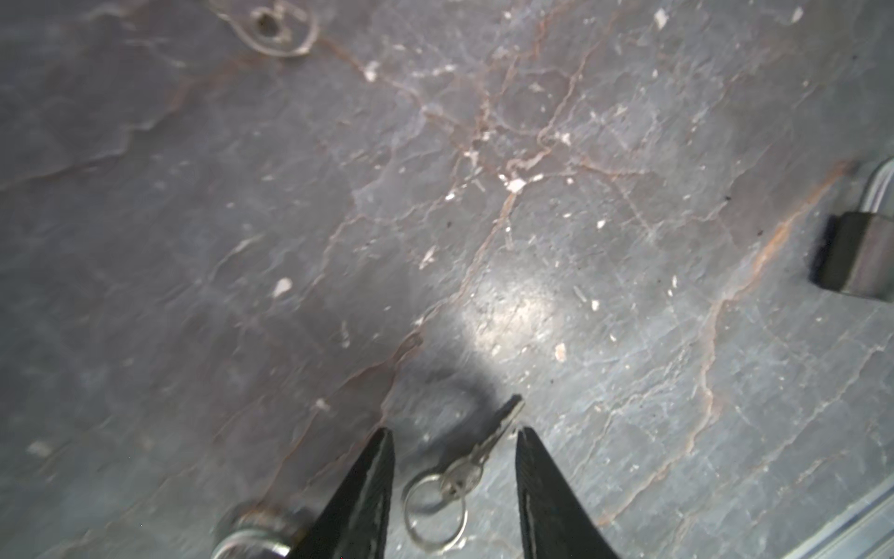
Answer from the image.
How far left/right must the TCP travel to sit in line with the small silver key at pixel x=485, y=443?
right 12 millimetres
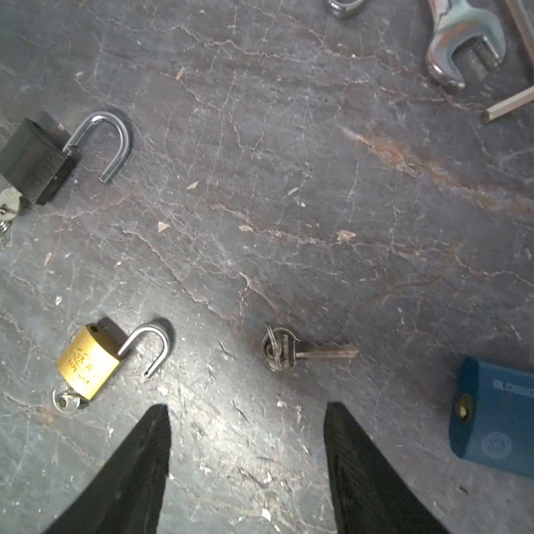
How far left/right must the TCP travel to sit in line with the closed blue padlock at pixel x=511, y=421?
right 101 millimetres
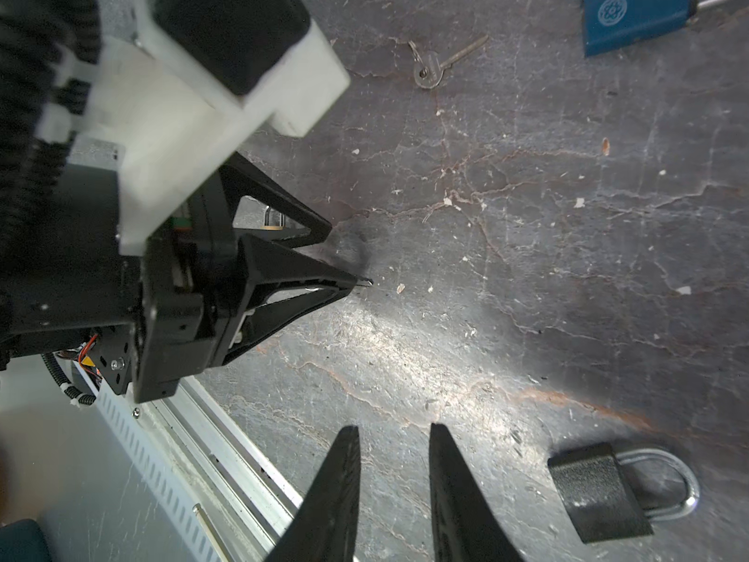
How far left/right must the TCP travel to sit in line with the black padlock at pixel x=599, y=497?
right 89 millimetres
